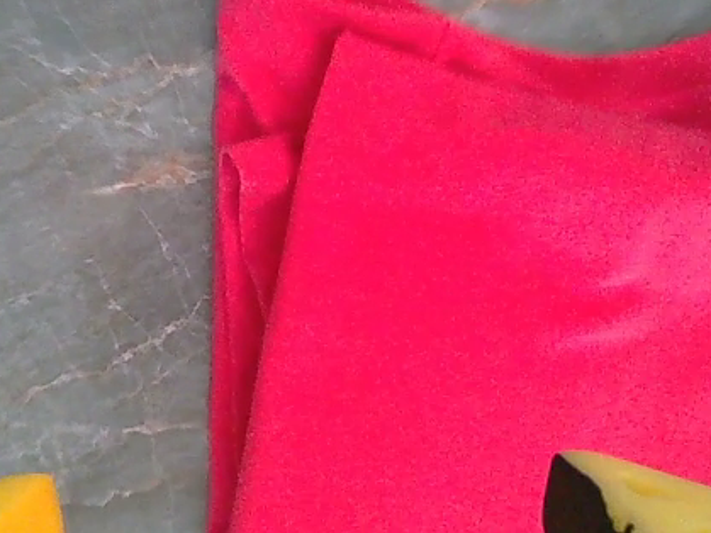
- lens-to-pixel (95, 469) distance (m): 0.21
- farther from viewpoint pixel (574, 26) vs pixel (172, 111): pixel (574, 26)
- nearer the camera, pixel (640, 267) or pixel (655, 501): pixel (655, 501)
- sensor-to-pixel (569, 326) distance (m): 0.21
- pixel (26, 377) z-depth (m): 0.20
